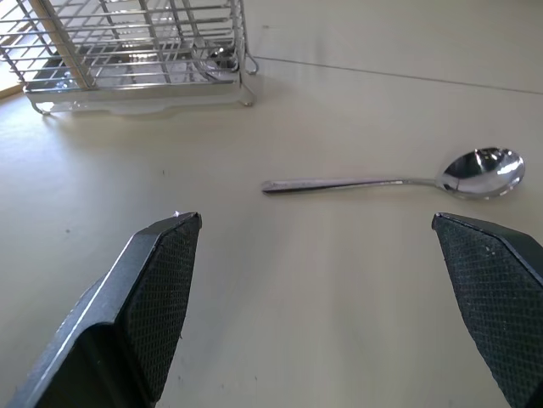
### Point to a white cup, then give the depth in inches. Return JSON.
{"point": null, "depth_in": null}

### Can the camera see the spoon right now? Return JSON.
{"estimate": true}

